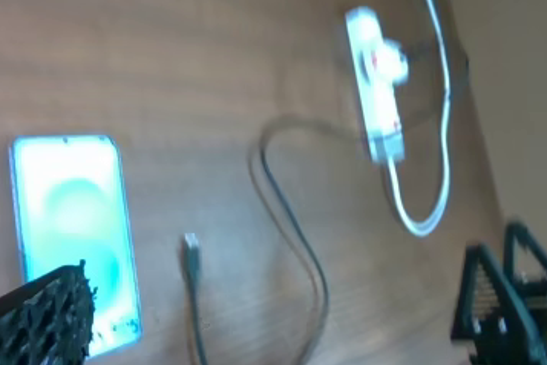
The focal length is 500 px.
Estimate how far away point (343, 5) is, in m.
0.703
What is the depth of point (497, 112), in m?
0.971
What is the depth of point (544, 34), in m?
0.917
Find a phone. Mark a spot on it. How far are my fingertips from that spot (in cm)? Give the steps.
Where the fingertips would meet: at (327, 293), depth ≈ 9.5 cm
Phone: at (66, 175), depth ≈ 33.9 cm
Ahead = object depth - fingertip depth = 33.9 - 9.5 = 24.4 cm
Right of the fingertips ≈ -18.1 cm
Down from the fingertips ≈ 0.6 cm
Straight-line distance = √(ahead² + right² + down²) = √(24.4² + (-18.1)² + 0.6²) = 30.4 cm
